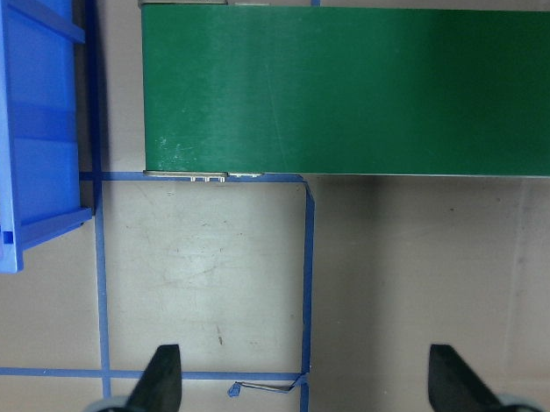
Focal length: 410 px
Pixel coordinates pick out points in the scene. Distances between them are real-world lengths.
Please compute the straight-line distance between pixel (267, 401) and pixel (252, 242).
Looks like 19.8 centimeters.
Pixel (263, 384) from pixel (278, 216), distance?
About 20.7 centimeters, straight-line.
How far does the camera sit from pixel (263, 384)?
I'd say 49.1 centimeters.
